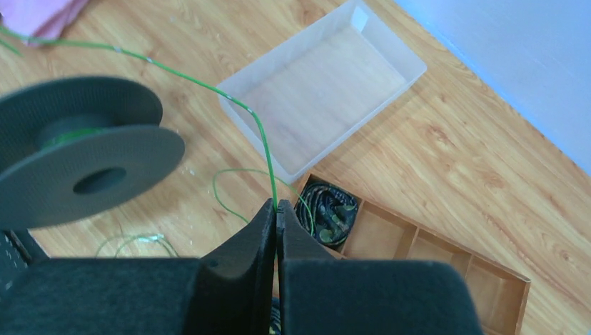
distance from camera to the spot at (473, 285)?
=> 457 mm
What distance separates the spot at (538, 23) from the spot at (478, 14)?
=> 86 mm
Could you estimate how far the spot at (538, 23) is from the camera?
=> 449 mm
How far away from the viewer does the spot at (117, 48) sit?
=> 492 mm
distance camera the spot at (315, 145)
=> 487 mm
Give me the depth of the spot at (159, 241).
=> 424 mm
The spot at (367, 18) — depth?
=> 522 mm
